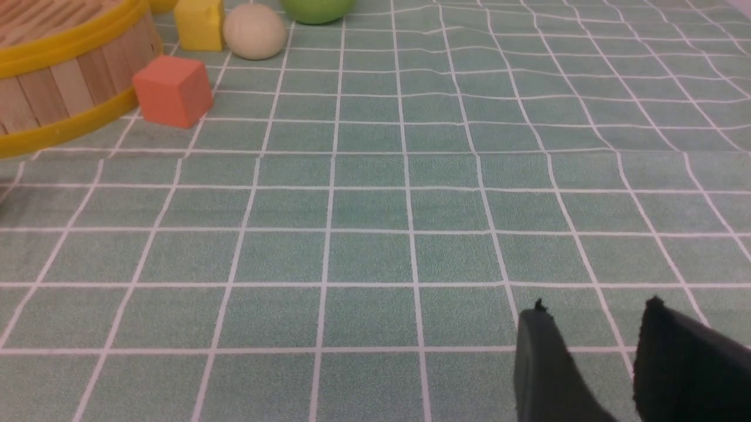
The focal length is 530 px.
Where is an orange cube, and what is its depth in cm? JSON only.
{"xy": [171, 84], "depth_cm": 35.6}
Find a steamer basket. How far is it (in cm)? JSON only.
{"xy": [79, 44], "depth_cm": 34.4}
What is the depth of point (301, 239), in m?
0.29
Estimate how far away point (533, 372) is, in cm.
8.9
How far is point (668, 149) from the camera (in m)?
0.36
